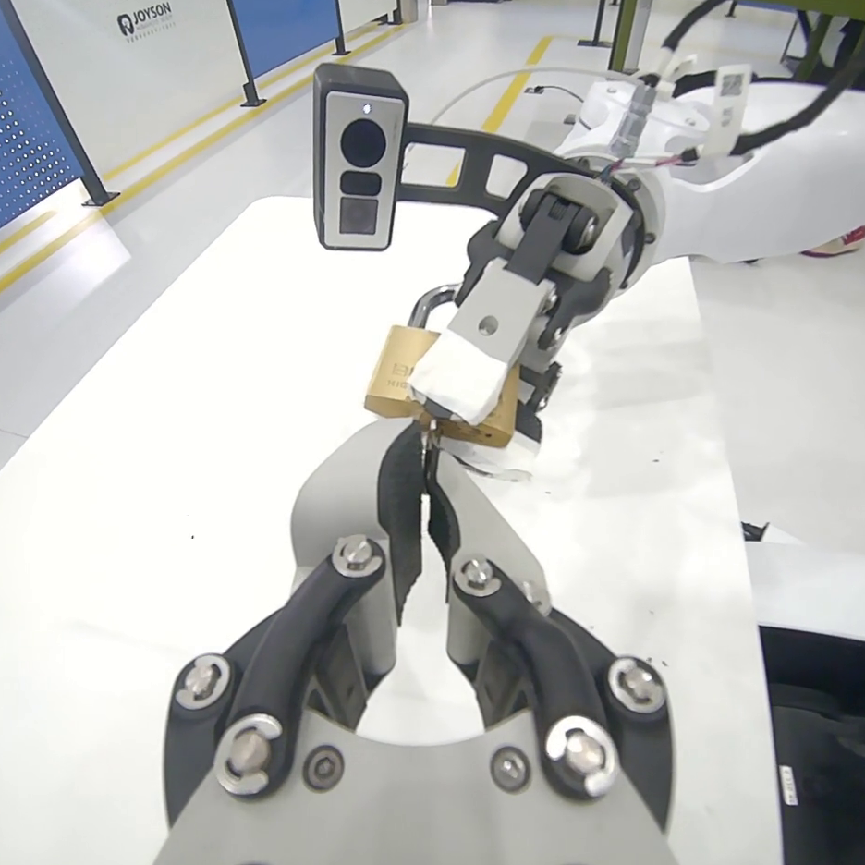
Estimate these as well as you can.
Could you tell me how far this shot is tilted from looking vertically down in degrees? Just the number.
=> 39
